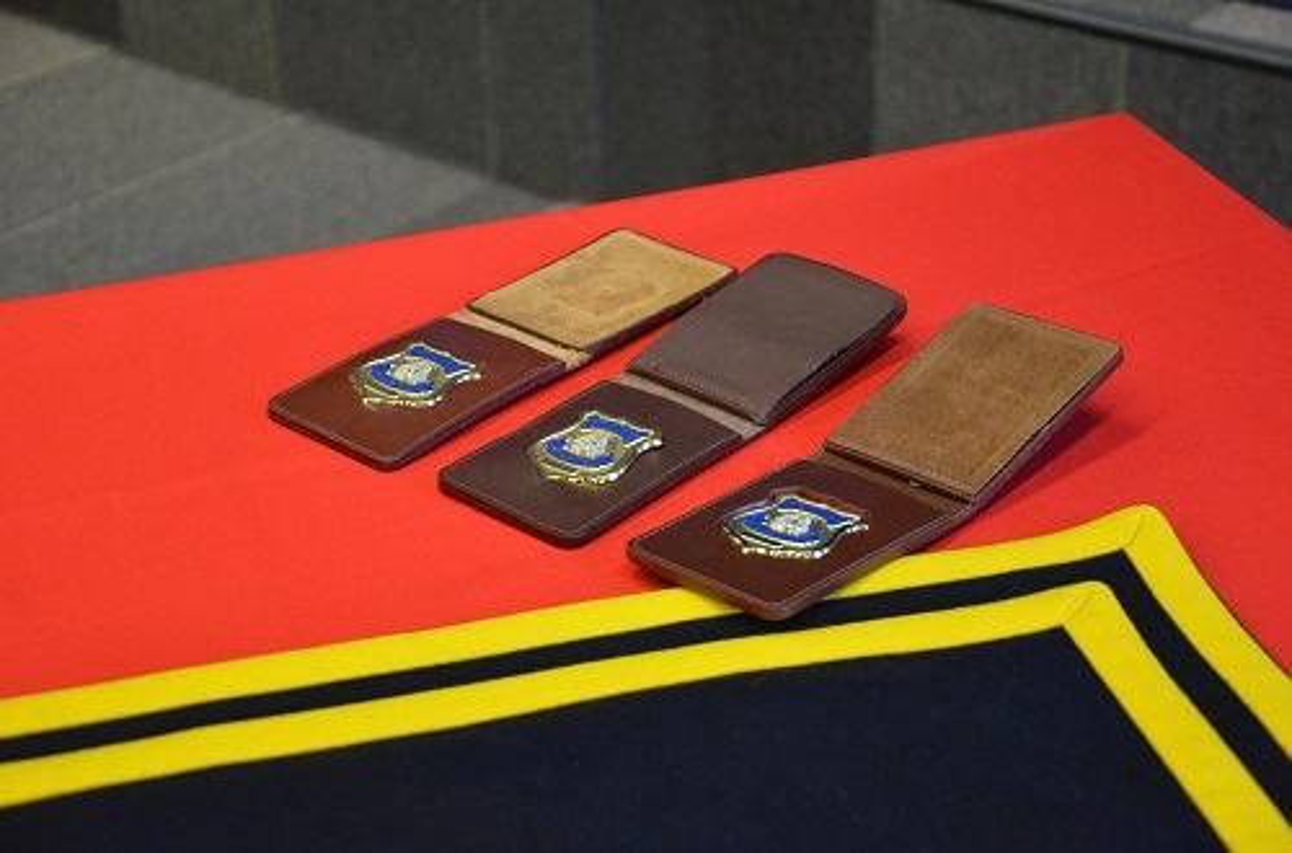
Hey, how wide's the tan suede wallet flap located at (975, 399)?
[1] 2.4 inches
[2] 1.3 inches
[1]
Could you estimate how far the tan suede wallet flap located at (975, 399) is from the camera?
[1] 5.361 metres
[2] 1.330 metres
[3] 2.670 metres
[2]
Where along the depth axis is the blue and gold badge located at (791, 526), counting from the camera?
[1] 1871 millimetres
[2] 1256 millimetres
[2]
